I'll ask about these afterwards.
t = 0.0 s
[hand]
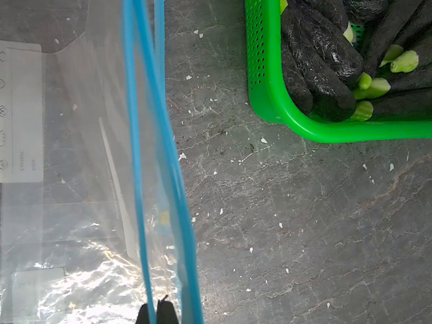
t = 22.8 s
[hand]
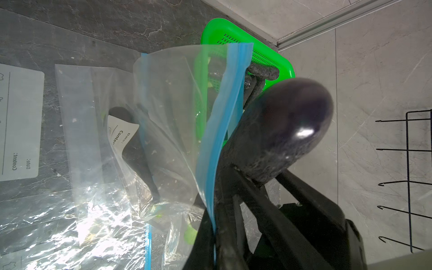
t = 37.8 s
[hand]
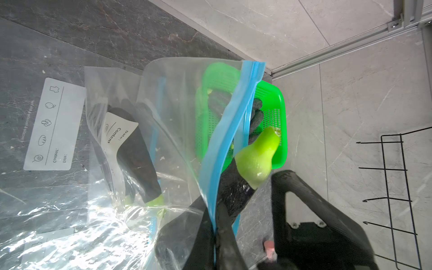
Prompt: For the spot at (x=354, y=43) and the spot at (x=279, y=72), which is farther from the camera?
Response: the spot at (x=279, y=72)

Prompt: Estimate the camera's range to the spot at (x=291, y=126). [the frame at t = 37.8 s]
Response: 70.4 cm

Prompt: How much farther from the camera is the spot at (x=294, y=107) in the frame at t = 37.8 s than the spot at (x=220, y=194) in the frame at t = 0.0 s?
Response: 37.9 cm

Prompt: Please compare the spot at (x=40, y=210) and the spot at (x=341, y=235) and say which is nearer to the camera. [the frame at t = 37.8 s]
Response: the spot at (x=341, y=235)

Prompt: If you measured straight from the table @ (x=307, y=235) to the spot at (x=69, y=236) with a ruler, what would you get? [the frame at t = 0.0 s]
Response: 30.1 cm

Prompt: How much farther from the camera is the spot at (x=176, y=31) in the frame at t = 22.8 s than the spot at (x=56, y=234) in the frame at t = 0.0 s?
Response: 9.8 cm

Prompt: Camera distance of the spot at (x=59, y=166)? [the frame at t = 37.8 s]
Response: 25.1 cm

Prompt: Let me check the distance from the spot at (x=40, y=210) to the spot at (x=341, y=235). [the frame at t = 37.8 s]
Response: 38.7 cm

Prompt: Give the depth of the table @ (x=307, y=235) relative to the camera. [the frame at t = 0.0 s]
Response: 37.1 cm

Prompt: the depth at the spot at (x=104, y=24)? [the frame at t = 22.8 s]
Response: 25.8 cm

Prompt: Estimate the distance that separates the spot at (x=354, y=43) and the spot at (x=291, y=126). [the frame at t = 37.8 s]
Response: 35.2 cm

